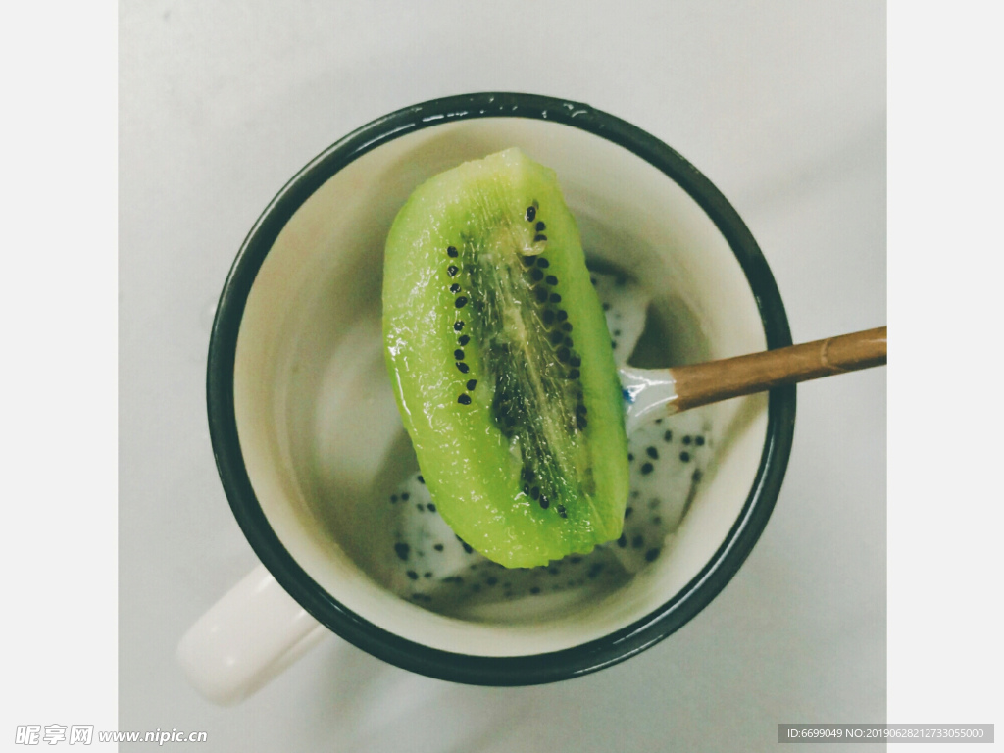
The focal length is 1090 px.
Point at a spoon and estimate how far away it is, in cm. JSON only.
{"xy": [745, 374], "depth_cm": 15.5}
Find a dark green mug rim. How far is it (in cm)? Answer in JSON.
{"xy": [379, 634], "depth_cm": 14.9}
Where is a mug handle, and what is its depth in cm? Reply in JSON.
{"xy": [246, 638], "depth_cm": 15.9}
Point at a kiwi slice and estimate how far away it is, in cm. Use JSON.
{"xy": [504, 363], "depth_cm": 16.0}
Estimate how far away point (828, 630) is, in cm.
19.9
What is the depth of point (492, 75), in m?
0.201
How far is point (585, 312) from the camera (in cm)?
16.2
